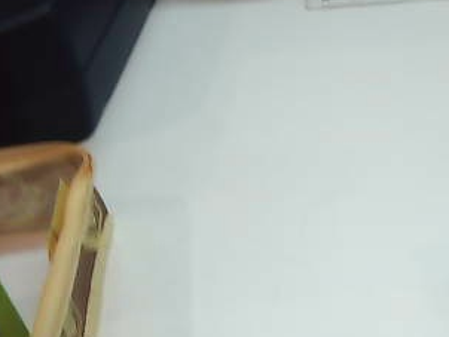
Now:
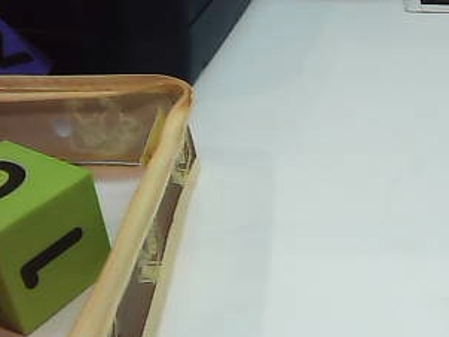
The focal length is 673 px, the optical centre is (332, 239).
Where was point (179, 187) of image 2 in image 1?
[92, 254]
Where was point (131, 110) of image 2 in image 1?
[33, 180]
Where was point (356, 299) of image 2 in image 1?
out of view
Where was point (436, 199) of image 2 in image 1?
[348, 228]
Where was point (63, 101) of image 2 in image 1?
out of view
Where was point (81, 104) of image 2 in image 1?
out of view
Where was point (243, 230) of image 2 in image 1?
[162, 288]
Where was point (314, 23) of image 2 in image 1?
[216, 33]
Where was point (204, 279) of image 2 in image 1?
out of view
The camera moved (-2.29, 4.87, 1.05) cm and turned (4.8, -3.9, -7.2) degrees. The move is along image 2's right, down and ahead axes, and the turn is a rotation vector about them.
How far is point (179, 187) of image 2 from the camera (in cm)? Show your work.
Match in image 1: (92, 254)
Lens distortion: small
Corrected for the turn = (92, 254) rotated by (-4.8, 3.9, 7.2) degrees = (138, 283)
Disparity in y = 283 − 187 = 96 px
Pixels from centre = 283 − 239 = 44 px
Depth = (focal length × move down − pixels from centre × move ahead) / disparity = (673 × 4.87 − 44 × 1.05) / 96 = (3277.51 − 46.2) / 96 = 3231.31 / 96 = 33.7 cm
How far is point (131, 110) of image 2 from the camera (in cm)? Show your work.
Match in image 1: (33, 180)
Lens distortion: small
Corrected for the turn = (33, 180) rotated by (-4.8, 3.9, 7.2) degrees = (94, 204)
Disparity in y = 204 − 110 = 94 px
Pixels from centre = 204 − 239 = -35 px
Depth = (focal length × move down − pixels from centre × move ahead) / disparity = (673 × 4.87 − (-35) × 1.05) / 94 = (3277.51 − (-36.75)) / 94 = 3314.26 / 94 = 35.3 cm
